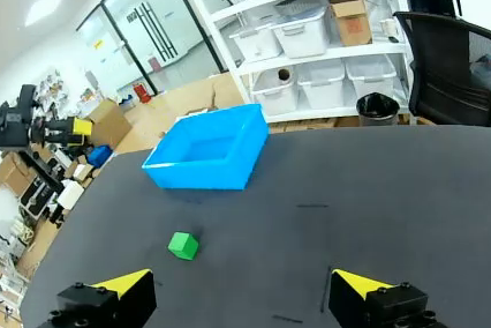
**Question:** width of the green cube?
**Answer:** 4.6cm, roughly.

